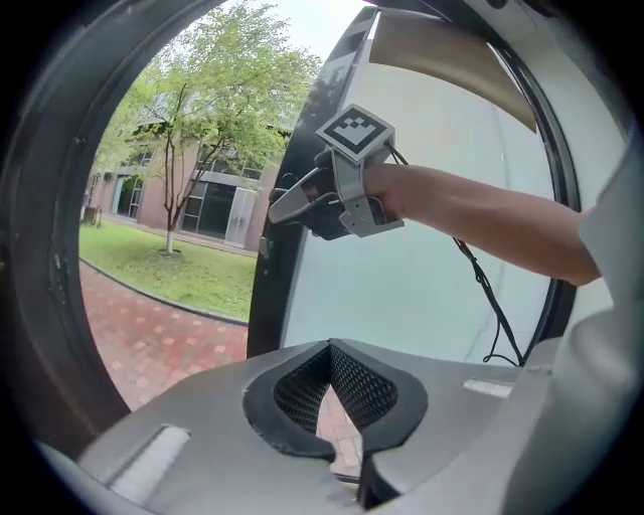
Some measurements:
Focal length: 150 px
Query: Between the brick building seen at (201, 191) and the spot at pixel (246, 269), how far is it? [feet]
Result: 16.7 ft
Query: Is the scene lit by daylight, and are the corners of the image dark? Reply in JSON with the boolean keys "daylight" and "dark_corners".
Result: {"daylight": true, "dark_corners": true}
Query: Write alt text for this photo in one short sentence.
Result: A person's arm wearing a device with a black-and-white marker reaches out beside an open door, seen from above a gripper.
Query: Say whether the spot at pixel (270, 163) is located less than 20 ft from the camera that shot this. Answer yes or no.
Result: yes
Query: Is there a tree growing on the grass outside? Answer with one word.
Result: Yes
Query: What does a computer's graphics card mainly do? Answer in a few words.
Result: Renders images for display
